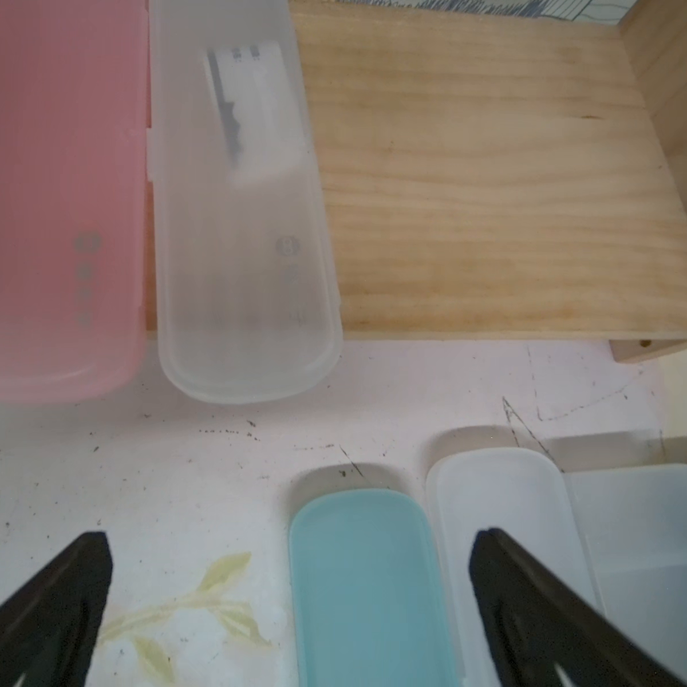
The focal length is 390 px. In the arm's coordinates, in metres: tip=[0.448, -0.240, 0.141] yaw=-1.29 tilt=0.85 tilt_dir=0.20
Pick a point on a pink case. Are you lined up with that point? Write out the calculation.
Pink case: at (40, 308)
Spot straight below the gripper: (271, 523)
Error right in the image ~ -0.093 m
Error up in the image ~ 0.075 m
Image right, in the arm's axes = (cos(yaw), sin(yaw)) = (cos(-1.29), sin(-1.29)) = (0.277, -0.961)
Image up, in the arm's axes = (-sin(yaw), cos(yaw)) = (0.961, 0.277)
Move = error right * image right + error up * image up = -0.093 * (0.277, -0.961) + 0.075 * (0.961, 0.277) = (0.046, 0.110) m
New position = tip + move = (0.448, -0.240) + (0.046, 0.110) = (0.494, -0.130) m
Distance to move = sqrt(0.046**2 + 0.110**2) = 0.119 m
Lined up (within 0.02 m)? 0.119 >= 0.02, so no
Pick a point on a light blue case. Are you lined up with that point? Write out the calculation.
Light blue case: at (372, 635)
Spot straight below the gripper: (271, 523)
Error right in the image ~ 0.048 m
Error up in the image ~ -0.046 m
Image right, in the arm's axes = (cos(yaw), sin(yaw)) = (cos(-1.29), sin(-1.29)) = (0.277, -0.961)
Image up, in the arm's axes = (-sin(yaw), cos(yaw)) = (0.961, 0.277)
Move = error right * image right + error up * image up = 0.048 * (0.277, -0.961) + (-0.046) * (0.961, 0.277) = (-0.031, -0.059) m
New position = tip + move = (0.448, -0.240) + (-0.031, -0.059) = (0.417, -0.299) m
Distance to move = sqrt((-0.031)**2 + (-0.059)**2) = 0.067 m
Lined up (within 0.02 m)? 0.067 >= 0.02, so no
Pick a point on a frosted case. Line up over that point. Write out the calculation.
Frosted case: at (250, 337)
Spot straight below the gripper: (271, 523)
Error right in the image ~ -0.013 m
Error up in the image ~ 0.067 m
Image right, in the arm's axes = (cos(yaw), sin(yaw)) = (cos(-1.29), sin(-1.29)) = (0.277, -0.961)
Image up, in the arm's axes = (-sin(yaw), cos(yaw)) = (0.961, 0.277)
Move = error right * image right + error up * image up = -0.013 * (0.277, -0.961) + 0.067 * (0.961, 0.277) = (0.061, 0.031) m
New position = tip + move = (0.448, -0.240) + (0.061, 0.031) = (0.509, -0.209) m
Distance to move = sqrt(0.061**2 + 0.031**2) = 0.068 m
Lined up before the move (within 0.02 m)? 0.068 >= 0.02, so no
